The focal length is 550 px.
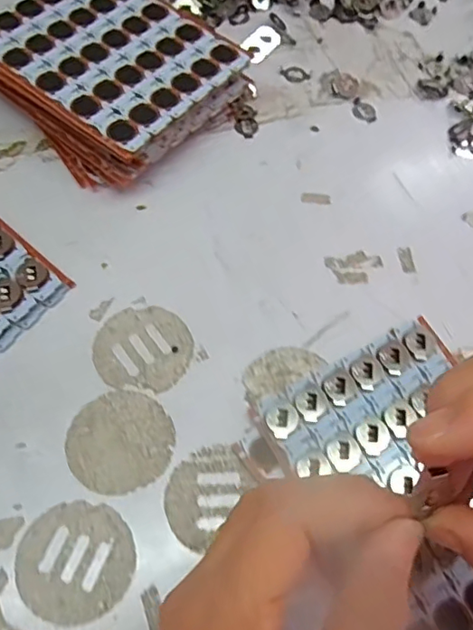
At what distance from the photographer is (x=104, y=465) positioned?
10.78 inches

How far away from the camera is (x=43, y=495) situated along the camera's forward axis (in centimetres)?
26.5

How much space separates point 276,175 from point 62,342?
0.177m

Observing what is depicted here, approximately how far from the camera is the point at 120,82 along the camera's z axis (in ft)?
1.142

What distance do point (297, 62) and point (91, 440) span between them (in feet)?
1.039

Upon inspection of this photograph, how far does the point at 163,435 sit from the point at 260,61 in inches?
11.59

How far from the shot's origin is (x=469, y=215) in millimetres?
364

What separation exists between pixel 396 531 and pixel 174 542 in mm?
128

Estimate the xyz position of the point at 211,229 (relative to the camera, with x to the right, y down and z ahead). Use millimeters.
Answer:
(-16, -53, 348)

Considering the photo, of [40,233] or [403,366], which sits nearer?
[403,366]

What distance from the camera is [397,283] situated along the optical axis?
0.335 m

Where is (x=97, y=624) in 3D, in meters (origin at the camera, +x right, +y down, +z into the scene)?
(-0.063, 0.140, 0.239)

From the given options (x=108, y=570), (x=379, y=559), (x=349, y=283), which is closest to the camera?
(x=379, y=559)

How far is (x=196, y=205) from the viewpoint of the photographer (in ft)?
1.171

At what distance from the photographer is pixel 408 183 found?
0.374m

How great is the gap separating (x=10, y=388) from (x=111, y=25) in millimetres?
245

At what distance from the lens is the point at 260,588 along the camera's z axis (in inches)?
6.03

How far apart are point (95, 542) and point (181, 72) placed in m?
0.281

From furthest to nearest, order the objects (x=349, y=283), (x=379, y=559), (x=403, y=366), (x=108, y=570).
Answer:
(x=349, y=283) > (x=403, y=366) > (x=108, y=570) > (x=379, y=559)

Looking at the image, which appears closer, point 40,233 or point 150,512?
point 150,512

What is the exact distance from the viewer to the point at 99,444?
279 mm

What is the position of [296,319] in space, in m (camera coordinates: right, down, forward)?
(0.035, 0.003, 0.319)

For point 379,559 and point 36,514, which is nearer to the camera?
point 379,559
